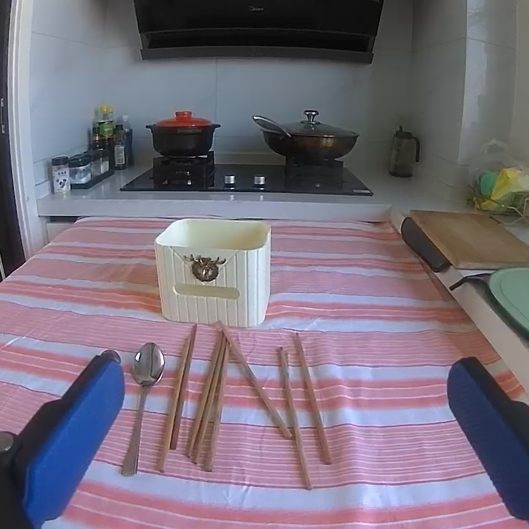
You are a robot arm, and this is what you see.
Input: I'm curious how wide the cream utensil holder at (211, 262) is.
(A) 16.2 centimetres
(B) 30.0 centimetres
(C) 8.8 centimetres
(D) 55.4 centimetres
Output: (A)
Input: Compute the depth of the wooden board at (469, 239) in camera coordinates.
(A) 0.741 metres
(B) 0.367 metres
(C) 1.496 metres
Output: (A)
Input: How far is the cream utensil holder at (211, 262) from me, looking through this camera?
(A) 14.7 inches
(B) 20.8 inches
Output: (B)
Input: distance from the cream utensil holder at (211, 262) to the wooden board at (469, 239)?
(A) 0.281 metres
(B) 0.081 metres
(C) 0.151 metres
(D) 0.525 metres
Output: (D)
